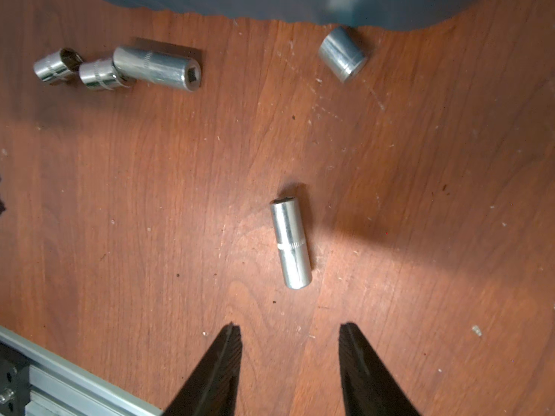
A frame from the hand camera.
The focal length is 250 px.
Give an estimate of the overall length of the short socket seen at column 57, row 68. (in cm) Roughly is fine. 3 cm
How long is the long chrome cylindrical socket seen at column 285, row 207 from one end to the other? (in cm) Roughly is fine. 5 cm
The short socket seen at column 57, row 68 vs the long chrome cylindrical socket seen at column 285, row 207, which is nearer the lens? the long chrome cylindrical socket
